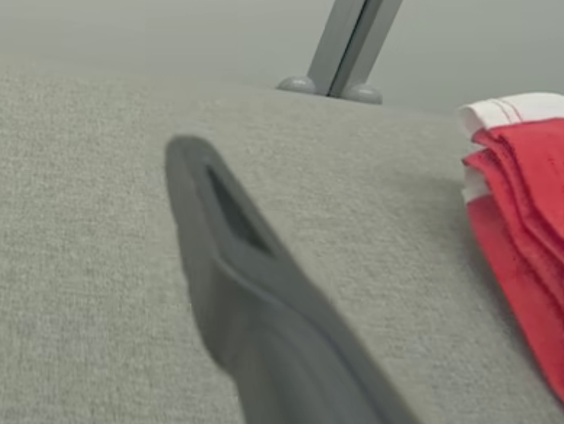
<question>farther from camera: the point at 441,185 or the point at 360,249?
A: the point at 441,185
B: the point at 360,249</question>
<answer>A</answer>
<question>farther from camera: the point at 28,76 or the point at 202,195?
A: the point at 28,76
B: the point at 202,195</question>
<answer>A</answer>
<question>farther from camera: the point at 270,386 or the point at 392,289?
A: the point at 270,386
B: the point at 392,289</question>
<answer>B</answer>
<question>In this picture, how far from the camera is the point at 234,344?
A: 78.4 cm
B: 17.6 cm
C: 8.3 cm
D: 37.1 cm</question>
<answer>C</answer>
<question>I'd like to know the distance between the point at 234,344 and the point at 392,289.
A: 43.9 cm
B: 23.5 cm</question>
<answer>B</answer>
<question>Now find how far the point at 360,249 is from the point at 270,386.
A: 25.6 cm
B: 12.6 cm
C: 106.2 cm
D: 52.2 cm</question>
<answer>A</answer>
